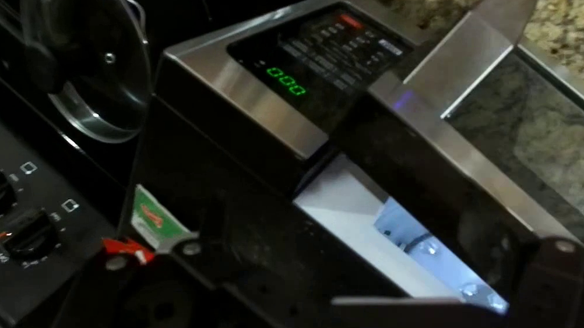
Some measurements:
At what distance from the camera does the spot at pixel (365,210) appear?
24.2 cm, roughly.
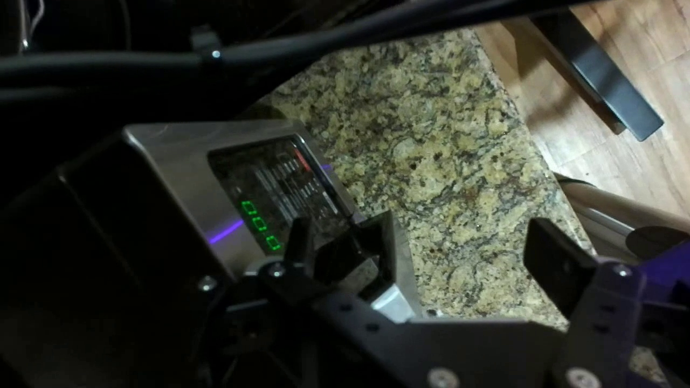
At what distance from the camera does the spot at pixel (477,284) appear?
42.2 cm, roughly.
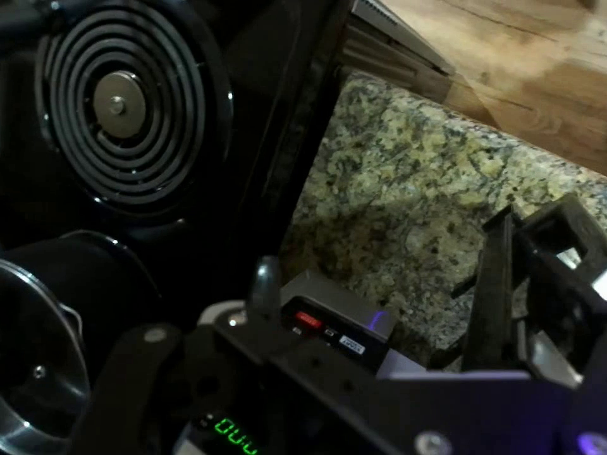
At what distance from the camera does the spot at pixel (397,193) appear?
42.4 cm, roughly.
